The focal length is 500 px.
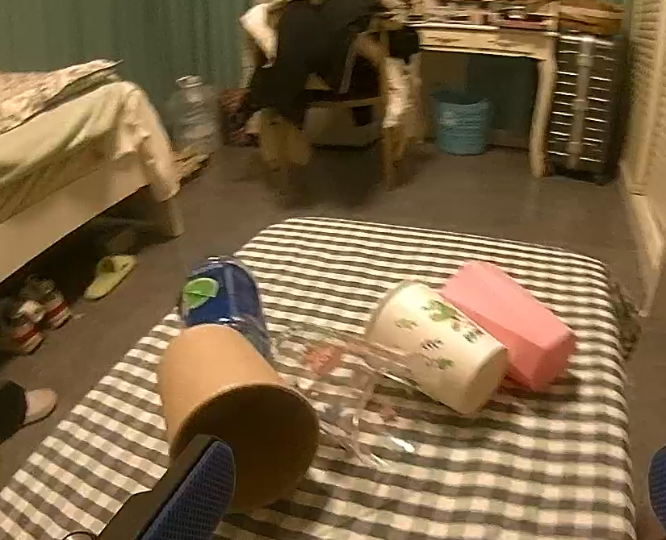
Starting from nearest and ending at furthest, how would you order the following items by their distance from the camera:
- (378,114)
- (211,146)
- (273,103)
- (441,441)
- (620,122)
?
1. (441,441)
2. (273,103)
3. (620,122)
4. (378,114)
5. (211,146)

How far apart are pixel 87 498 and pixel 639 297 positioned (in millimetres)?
1476

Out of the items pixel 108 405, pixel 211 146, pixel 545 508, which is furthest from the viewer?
pixel 211 146

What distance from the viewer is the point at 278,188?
222.6 cm

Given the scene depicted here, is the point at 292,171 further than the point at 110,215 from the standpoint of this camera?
Yes

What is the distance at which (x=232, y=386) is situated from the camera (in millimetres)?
238

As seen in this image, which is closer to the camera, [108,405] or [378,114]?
[108,405]

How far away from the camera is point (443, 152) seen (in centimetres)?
254.6

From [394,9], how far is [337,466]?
1.862m

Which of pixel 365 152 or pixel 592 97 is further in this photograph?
pixel 365 152

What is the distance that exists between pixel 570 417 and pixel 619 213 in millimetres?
1860

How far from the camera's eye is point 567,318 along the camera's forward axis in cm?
39.6

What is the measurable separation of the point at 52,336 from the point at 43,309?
86mm

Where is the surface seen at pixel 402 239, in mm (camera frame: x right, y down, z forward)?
(77, -34, 552)

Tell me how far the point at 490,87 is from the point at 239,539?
2.606 m

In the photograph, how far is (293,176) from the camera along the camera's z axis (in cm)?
232.9

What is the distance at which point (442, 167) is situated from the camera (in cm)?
234.2

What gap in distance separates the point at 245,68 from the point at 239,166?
1063 mm

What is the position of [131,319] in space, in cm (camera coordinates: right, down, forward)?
(-60.6, 13.6, 139.0)

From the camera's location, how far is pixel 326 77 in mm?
1636

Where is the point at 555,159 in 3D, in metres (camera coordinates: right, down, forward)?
(1.042, -0.548, 2.167)

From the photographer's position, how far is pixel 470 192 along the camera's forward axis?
2.063 m

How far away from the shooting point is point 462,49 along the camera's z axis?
208.5 cm
